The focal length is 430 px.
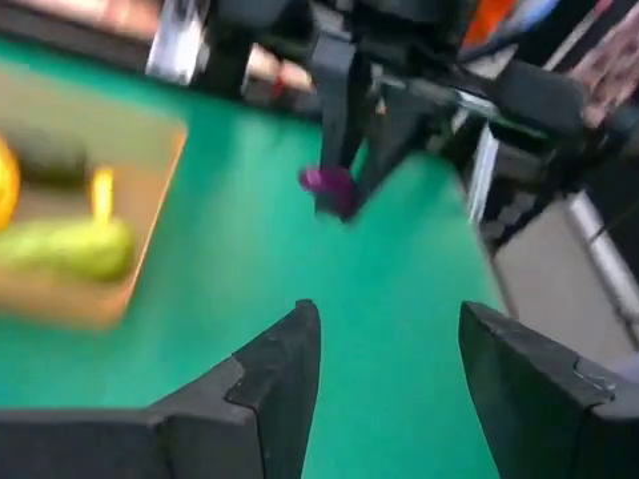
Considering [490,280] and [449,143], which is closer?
[490,280]

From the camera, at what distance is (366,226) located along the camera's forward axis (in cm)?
51.3

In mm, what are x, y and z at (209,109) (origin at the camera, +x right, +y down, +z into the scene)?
(-132, -157, 535)

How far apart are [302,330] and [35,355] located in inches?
11.80

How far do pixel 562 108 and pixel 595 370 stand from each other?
0.148 meters

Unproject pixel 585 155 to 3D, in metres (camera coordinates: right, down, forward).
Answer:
(0.445, -0.142, 0.688)

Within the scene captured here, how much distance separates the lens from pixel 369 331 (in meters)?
0.422

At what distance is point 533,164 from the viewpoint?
0.757m

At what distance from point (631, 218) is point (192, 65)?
7.599ft

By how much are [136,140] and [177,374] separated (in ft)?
0.721

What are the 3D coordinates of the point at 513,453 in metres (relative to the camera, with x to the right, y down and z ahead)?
(0.035, 0.039, 0.075)

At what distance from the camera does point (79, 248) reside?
1.032 ft

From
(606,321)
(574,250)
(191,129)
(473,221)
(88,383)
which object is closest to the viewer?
(88,383)

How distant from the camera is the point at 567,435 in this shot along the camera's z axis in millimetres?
58

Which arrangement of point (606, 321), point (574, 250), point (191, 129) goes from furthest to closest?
point (574, 250)
point (606, 321)
point (191, 129)

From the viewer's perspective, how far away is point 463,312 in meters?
0.100

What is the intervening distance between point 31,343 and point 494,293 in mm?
469

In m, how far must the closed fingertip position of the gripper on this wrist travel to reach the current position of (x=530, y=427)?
0.044

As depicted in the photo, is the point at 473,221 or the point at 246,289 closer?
the point at 246,289

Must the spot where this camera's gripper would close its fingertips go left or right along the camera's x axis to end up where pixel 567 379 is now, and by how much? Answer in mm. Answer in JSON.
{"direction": "right", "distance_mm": 19}

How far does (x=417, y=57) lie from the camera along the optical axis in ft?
0.692

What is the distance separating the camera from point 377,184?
0.225 metres

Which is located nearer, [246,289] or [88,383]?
[88,383]

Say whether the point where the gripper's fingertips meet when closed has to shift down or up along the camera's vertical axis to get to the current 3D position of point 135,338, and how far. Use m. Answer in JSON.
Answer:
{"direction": "down", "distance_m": 0.056}

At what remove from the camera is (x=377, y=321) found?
43.4cm

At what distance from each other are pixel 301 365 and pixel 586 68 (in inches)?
122.91

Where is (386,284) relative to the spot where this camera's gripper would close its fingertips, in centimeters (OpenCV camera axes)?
(5.6, 2.9, 36.1)
